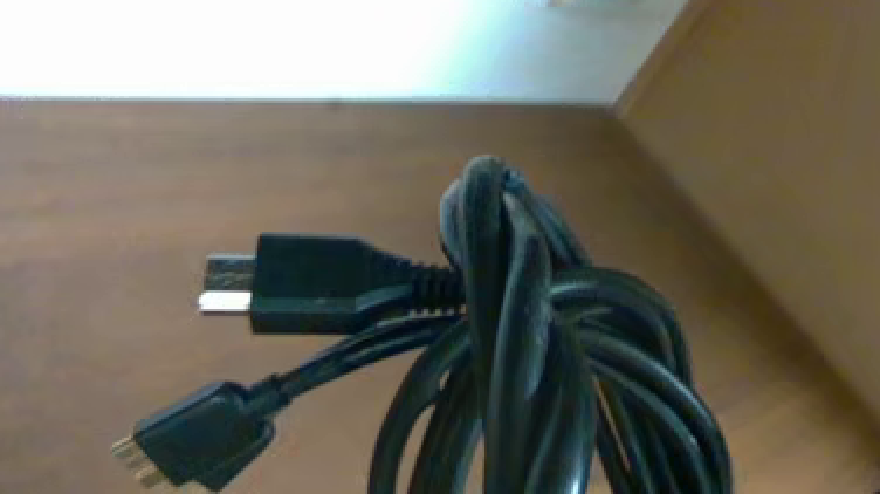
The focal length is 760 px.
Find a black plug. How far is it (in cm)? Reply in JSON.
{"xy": [319, 286], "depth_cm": 15.1}
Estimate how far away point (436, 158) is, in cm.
74.0
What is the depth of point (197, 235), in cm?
52.9
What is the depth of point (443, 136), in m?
0.770
